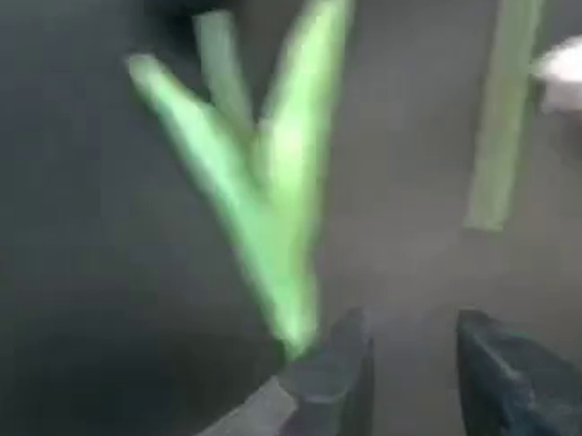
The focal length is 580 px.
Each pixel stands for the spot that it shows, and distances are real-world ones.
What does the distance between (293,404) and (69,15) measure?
16.0cm

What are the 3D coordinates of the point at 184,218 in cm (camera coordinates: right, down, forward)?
(-3.2, 0.0, 18.7)

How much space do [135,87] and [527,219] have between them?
0.151 m

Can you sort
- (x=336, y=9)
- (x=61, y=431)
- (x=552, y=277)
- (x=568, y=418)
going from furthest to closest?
(x=552, y=277) → (x=336, y=9) → (x=61, y=431) → (x=568, y=418)

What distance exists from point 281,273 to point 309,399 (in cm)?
11.8

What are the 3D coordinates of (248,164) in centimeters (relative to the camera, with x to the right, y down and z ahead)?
(-1.2, -1.7, 18.5)

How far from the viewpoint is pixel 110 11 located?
0.622ft

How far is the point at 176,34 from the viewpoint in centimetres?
19.3

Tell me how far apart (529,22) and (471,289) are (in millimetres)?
117

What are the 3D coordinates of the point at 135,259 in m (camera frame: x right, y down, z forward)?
(-0.046, 0.013, 0.182)

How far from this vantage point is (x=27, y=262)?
6.85 inches

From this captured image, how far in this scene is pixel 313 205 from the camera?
0.197 metres

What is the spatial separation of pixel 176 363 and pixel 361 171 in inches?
3.48

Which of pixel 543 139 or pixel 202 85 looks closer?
pixel 202 85

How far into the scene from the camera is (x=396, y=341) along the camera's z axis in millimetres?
200

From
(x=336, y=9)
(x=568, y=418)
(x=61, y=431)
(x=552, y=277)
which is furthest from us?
(x=552, y=277)

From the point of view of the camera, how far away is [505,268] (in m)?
0.216

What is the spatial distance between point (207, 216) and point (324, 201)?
1.55 inches

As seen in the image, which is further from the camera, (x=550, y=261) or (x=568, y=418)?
(x=550, y=261)

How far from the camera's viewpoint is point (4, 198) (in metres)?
0.175

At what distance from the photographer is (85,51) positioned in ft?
0.611

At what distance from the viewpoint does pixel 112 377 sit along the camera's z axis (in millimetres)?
175

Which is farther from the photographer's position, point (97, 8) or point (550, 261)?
point (550, 261)
